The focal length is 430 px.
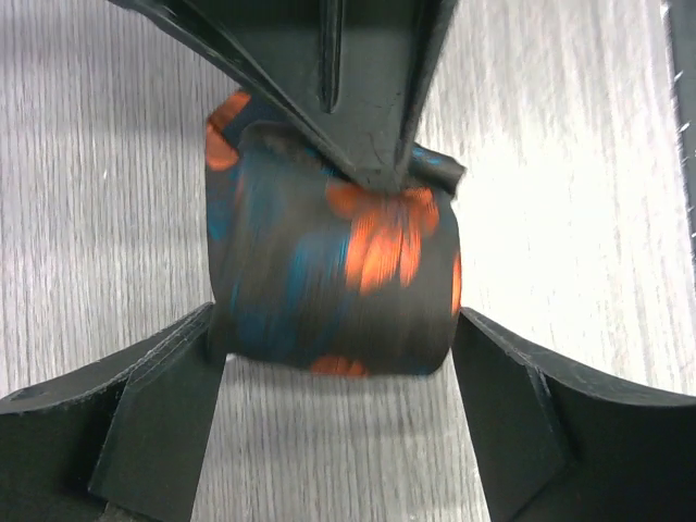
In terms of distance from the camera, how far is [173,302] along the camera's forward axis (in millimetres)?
156

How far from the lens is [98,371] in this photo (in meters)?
0.086

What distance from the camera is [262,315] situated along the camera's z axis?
0.109 m

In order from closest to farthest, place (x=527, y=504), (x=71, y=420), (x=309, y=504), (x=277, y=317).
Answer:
(x=71, y=420)
(x=527, y=504)
(x=277, y=317)
(x=309, y=504)

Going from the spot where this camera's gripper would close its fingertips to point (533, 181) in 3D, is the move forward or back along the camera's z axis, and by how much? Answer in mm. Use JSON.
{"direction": "forward", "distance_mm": 22}

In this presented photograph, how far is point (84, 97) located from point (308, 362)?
0.440 ft

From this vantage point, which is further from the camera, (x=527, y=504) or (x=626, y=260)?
(x=626, y=260)

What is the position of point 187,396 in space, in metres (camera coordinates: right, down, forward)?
(-0.042, 0.034, 0.110)

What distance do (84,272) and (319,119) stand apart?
0.355 feet

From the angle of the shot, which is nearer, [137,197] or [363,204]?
[363,204]

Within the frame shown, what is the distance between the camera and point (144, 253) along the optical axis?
0.515 ft

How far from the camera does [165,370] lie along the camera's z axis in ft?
0.315

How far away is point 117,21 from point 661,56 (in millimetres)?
223

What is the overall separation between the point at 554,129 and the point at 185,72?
14.9 centimetres

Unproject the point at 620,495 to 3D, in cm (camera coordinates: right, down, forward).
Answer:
(4.1, 3.5, 6.3)

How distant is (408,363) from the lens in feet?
0.385

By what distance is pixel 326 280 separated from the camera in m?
0.110

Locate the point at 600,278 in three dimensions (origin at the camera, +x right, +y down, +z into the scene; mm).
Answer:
(101, 6, 170)

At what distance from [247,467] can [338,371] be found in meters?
0.067

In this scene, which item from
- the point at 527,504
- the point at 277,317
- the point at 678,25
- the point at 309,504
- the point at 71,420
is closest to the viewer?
the point at 71,420

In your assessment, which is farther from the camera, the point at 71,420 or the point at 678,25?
the point at 678,25

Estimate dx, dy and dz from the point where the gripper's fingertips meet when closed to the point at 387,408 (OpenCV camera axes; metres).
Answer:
(0.018, 0.036, 0.010)

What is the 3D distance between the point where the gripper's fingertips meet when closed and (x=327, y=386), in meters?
0.029

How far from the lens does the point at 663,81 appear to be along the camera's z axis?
179mm

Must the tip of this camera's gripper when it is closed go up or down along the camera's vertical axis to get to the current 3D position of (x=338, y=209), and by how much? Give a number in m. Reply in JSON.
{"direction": "up", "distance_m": 0.033}

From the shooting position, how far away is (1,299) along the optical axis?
152 millimetres

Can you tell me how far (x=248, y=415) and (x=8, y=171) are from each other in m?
0.126
